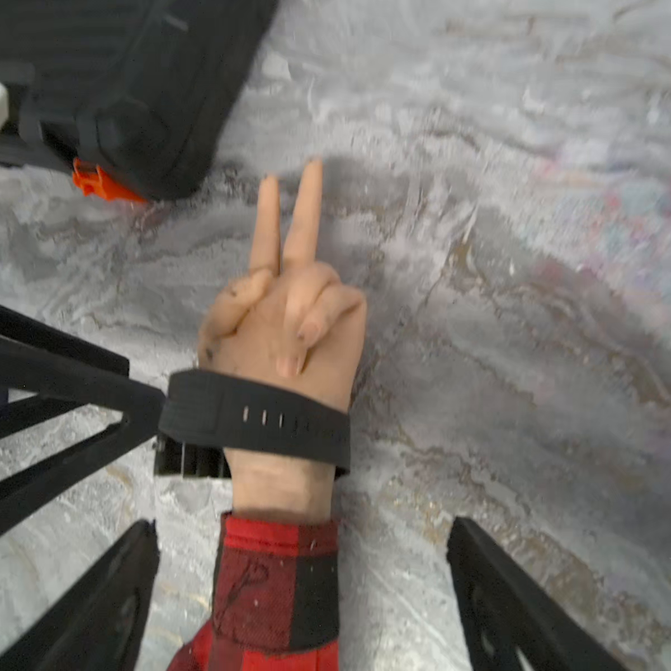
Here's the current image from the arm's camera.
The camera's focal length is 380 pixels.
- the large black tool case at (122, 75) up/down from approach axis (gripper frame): up 117 mm
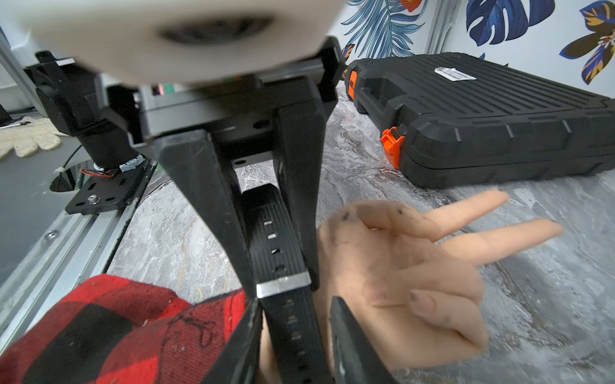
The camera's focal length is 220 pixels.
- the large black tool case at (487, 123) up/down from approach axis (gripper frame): up 39 mm
